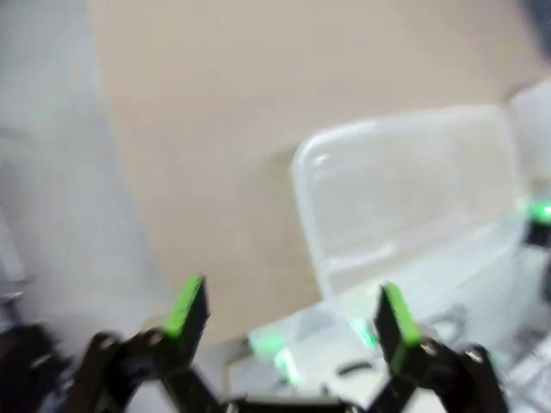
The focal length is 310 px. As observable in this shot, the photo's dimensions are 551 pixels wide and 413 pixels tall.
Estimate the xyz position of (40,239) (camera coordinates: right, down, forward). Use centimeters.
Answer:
(-87.0, 10.6, 92.3)

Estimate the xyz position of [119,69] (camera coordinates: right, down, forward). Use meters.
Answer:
(-0.210, -0.191, 0.353)

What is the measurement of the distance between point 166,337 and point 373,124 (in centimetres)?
40.8

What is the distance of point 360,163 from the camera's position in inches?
16.57

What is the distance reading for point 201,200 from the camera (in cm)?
38.6

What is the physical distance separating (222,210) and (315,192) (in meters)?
0.12

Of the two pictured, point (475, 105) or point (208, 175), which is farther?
point (475, 105)

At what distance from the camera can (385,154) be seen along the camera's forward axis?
1.402ft

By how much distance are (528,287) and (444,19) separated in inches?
30.82

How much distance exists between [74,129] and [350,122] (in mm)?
971

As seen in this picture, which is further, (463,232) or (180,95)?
(463,232)

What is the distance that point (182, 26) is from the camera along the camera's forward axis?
36.5 centimetres

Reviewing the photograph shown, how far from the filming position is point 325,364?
42.5 cm

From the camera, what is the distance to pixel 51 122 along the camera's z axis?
89.3 cm

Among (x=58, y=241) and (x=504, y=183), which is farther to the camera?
(x=58, y=241)

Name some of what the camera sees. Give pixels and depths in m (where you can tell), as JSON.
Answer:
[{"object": "tan desk", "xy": [225, 103], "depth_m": 0.383}, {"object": "transparent colourless rectangular plastic tub", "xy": [405, 181]}]

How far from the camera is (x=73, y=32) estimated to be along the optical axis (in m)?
0.87

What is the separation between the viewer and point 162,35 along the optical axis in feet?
1.18
